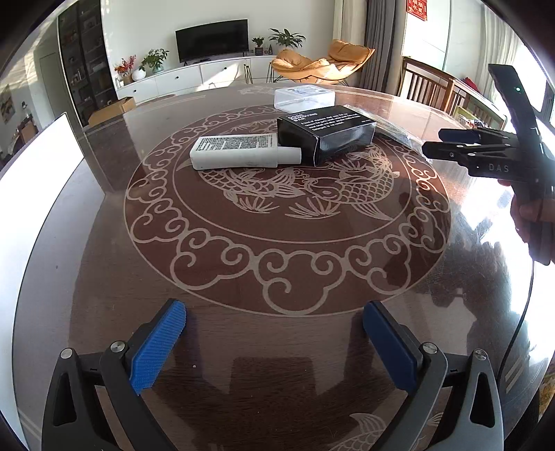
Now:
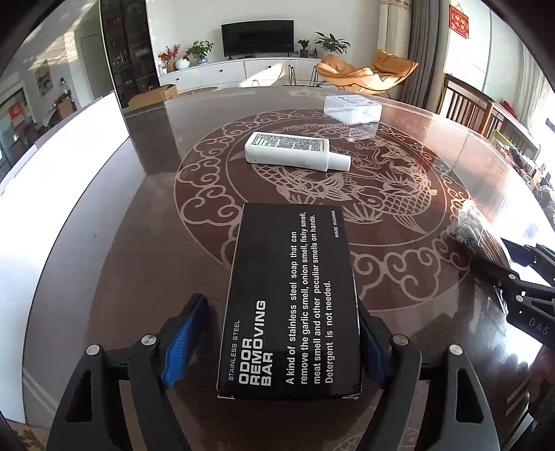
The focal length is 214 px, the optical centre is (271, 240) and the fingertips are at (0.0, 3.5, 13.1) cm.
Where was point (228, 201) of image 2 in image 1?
[175, 214]
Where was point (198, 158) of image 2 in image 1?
[146, 172]
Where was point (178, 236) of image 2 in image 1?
[130, 257]
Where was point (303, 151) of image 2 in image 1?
[250, 149]
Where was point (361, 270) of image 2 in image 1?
[320, 270]
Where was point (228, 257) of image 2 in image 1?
[177, 275]
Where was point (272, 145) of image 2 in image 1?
[217, 148]
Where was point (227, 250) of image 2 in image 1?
[176, 267]
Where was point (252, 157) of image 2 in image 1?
[198, 163]
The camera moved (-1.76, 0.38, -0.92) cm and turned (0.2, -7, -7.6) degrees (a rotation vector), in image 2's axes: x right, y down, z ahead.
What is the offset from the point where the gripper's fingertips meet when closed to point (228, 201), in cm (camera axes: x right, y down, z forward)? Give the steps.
In image 1: (175, 214)
Lens distortion: too large to triangulate
Depth by eye ≈ 17.7 cm
Right of the camera ≈ -3.7 cm
Down from the camera ≈ -3.4 cm
From the fingertips = (right, down, depth) − fingertips = (-3.7, -3.4, 17.7) − (0.0, 3.5, 13.1) = (-3.7, -6.9, 4.6) cm
Would closing now pinch that exact spot? no
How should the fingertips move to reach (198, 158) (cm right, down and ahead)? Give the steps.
In image 1: (146, 172)
Lens distortion: too large to triangulate
Depth by eye ≈ 22.3 cm
Right of the camera ≈ -8.4 cm
Down from the camera ≈ -9.5 cm
From the fingertips = (right, down, depth) − fingertips = (-8.4, -9.5, 22.3) − (0.0, 3.5, 13.1) = (-8.4, -13.0, 9.2) cm
Would closing now pinch that exact spot? no
